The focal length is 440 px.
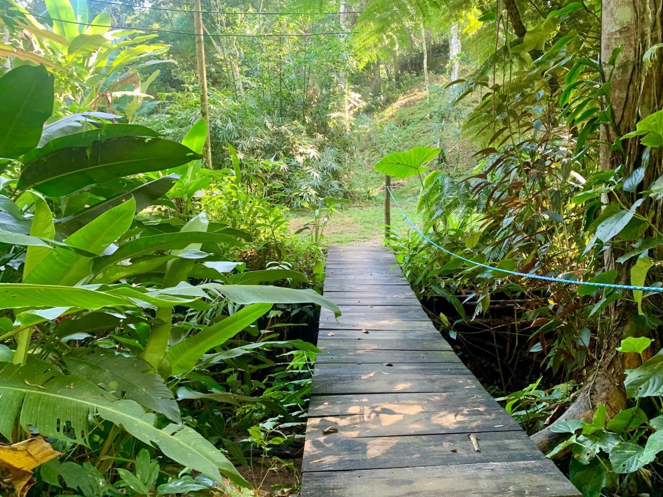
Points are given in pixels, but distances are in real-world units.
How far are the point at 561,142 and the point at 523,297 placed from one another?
124cm

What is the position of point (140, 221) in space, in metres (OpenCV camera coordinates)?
(-0.73, -0.10, 1.72)

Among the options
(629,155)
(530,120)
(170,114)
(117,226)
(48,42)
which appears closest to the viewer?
(117,226)

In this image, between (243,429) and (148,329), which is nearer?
(148,329)

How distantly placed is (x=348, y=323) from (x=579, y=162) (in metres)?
1.50

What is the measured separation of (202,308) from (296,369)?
1525 millimetres

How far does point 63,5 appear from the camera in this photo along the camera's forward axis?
14.9ft

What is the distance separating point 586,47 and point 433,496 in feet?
6.99

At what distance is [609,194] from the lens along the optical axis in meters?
1.52

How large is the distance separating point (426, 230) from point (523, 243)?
4.85 feet

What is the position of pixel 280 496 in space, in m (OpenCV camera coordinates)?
(-0.17, 0.82, 1.49)

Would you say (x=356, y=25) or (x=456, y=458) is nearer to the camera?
(x=456, y=458)

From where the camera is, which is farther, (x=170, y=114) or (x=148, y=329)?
(x=170, y=114)

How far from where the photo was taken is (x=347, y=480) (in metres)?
1.21

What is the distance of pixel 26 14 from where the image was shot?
288cm

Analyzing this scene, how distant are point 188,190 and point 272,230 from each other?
95cm

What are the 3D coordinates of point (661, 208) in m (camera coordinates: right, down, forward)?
(1.07, -0.13, 1.40)

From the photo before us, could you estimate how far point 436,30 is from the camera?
2.84 meters

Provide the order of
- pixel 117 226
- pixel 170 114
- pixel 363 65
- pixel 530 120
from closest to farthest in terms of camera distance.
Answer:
pixel 117 226, pixel 530 120, pixel 363 65, pixel 170 114

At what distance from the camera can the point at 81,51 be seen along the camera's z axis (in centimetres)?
389

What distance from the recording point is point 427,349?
221cm

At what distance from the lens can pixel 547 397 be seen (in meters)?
2.00

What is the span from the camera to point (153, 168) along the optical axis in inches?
62.3
